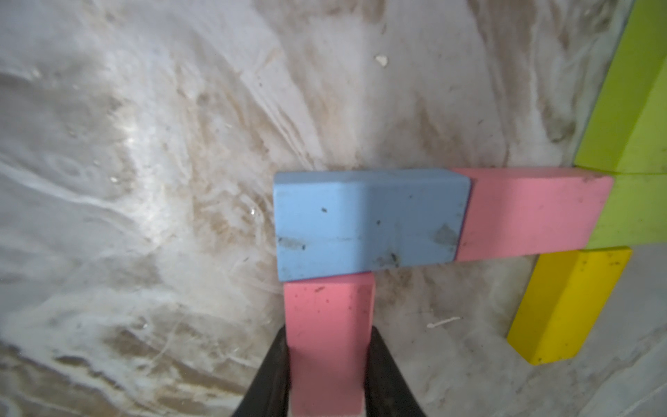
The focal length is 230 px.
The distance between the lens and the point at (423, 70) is 2.9 in.
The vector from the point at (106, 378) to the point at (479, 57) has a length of 6.6 in.
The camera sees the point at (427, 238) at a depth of 3.0 in.
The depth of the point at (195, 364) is 3.7 in.
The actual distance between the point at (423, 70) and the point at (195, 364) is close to 5.1 in.
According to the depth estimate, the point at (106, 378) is 3.4 in from the camera.
